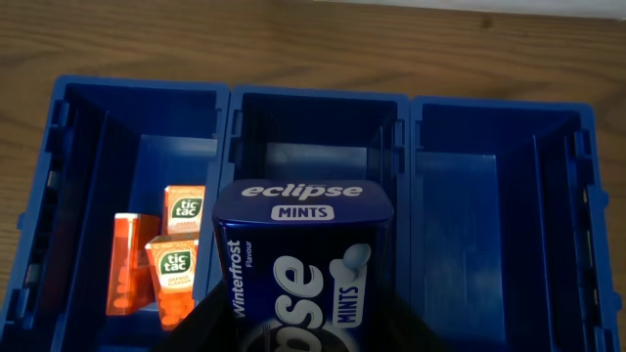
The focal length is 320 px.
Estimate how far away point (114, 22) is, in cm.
27.8
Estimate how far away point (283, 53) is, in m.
0.273
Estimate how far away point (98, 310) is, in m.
0.208
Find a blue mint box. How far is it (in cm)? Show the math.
Pixel: (300, 230)
Edges: (221, 265), (383, 265)
Size in the image = 383 - 221 = 162 px
Physical size ~ 3.6 cm
Depth = focal length * physical size / size in the image = 320 * 3.6 / 162 = 7.1 cm
